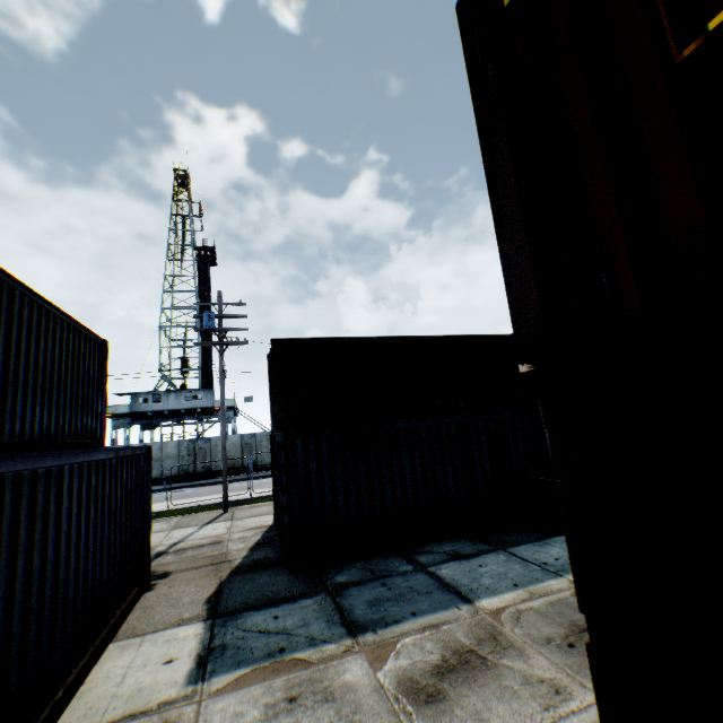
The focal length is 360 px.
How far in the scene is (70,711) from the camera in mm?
4246

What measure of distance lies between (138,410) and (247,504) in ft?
71.9

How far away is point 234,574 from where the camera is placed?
26.5ft

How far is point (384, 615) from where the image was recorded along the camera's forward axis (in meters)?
5.70

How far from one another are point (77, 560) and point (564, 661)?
20.7ft

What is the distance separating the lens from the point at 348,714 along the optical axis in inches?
149

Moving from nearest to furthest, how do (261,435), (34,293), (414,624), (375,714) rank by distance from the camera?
(375,714) → (414,624) → (34,293) → (261,435)

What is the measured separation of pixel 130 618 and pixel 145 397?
30.9m

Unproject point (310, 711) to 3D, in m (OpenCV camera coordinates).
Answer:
(-0.55, 3.76, 3.88)

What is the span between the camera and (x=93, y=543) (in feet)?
17.5

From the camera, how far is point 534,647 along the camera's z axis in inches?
179

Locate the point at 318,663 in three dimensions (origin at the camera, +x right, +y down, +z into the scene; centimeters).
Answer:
(-56, 390, 467)

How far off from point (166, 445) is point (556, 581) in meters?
30.6

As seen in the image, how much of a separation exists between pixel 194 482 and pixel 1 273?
25882 mm

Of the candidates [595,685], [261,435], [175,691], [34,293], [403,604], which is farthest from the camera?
[261,435]

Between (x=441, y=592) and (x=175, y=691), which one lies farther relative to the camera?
(x=441, y=592)

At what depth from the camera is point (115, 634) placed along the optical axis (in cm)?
590

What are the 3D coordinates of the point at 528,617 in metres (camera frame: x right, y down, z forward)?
(2.42, 3.71, 5.24)

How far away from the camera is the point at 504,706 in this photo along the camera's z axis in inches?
145

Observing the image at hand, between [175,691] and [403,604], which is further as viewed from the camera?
[403,604]

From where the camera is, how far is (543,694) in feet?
12.5

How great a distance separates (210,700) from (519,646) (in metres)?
3.79

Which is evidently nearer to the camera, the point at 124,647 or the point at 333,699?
the point at 333,699
